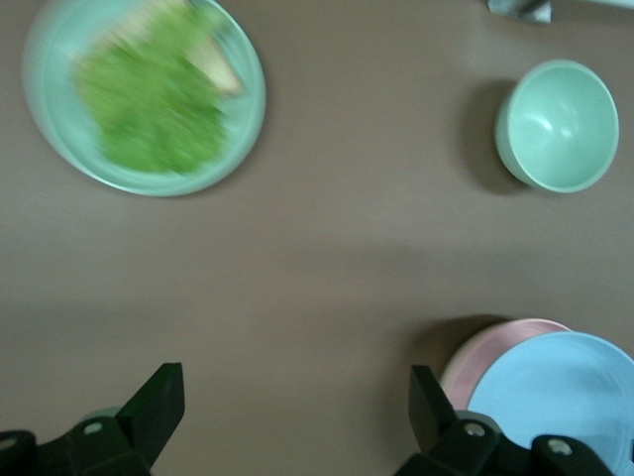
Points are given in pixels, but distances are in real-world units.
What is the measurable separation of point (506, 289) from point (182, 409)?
410 mm

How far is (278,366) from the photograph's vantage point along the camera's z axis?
0.407m

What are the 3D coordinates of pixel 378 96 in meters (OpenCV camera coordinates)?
(0.064, -0.158, 0.416)

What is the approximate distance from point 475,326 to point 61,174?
46.6cm

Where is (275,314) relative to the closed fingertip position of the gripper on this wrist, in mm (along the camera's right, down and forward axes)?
(-36, 14, 240)

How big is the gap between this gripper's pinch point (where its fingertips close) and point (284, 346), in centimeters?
24.9

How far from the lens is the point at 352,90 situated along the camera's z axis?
1.344ft

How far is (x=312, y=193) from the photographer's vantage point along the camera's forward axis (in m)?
0.406

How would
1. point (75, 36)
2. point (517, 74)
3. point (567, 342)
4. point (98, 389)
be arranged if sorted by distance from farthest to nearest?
point (517, 74), point (567, 342), point (98, 389), point (75, 36)

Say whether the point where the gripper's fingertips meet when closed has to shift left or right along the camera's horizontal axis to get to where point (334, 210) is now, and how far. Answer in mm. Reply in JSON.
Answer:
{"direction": "right", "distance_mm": 26}

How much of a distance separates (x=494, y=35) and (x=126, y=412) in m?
0.507

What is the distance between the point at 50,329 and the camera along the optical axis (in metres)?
0.362

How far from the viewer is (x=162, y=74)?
0.341 meters

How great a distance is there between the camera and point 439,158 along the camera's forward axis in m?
0.432

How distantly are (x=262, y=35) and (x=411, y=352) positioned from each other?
0.377 meters

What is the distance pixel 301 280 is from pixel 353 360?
0.351 feet

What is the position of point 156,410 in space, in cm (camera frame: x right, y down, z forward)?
(-5.5, 5.6, 12.7)

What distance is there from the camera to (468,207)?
44.1 cm

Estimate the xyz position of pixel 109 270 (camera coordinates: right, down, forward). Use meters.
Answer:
(-0.205, 0.027, 0.370)

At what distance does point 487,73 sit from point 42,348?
0.550 m

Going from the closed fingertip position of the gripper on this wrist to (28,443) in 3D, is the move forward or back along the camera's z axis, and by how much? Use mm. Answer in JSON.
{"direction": "back", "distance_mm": 66}

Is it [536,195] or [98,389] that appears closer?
[98,389]

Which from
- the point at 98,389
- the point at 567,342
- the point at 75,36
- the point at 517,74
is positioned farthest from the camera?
the point at 517,74

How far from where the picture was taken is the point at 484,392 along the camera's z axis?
1.396 feet

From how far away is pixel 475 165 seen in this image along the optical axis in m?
0.441

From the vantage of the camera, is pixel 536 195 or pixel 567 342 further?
pixel 536 195

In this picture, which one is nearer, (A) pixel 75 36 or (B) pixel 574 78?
(A) pixel 75 36
